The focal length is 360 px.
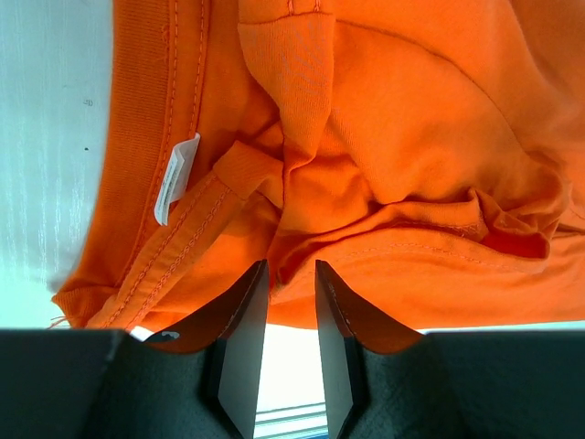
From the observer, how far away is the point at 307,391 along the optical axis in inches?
11.66

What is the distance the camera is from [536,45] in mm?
147

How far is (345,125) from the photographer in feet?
0.420

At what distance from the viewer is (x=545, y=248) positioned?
0.535 ft

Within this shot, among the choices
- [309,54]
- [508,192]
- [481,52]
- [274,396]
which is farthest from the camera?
[274,396]

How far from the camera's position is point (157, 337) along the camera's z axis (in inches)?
2.88

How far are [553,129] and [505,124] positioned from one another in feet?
0.110

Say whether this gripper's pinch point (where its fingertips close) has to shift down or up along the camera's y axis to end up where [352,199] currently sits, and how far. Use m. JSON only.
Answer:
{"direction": "up", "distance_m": 0.031}

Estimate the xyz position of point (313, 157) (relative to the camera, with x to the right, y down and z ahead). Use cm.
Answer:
(1.0, -2.9, 14.5)

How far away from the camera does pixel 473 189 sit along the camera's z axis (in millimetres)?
170

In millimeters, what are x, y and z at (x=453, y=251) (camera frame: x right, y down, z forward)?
(81, 10, 174)

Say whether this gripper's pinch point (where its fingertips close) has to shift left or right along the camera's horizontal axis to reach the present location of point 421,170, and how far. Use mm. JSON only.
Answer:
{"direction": "right", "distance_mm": 58}

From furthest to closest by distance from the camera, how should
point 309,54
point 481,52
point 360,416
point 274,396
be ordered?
point 274,396 → point 481,52 → point 309,54 → point 360,416

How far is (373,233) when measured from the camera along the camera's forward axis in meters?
0.166

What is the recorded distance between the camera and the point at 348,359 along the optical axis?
0.061 m

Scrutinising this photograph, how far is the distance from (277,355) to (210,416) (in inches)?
7.65

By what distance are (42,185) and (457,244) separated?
18.0cm

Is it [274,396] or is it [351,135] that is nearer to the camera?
[351,135]

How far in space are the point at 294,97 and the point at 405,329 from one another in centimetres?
7.8

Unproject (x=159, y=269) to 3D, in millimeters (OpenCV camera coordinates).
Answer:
(-52, 15, 142)

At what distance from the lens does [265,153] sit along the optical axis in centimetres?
14.5

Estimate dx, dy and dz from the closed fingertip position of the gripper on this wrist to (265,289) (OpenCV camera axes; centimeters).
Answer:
(-0.7, 0.5, -1.3)

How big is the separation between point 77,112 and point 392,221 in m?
0.136

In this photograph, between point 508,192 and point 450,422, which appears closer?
point 450,422

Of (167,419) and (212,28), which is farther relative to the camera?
(212,28)

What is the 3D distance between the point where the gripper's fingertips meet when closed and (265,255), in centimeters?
2.6

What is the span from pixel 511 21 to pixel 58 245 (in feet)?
0.651
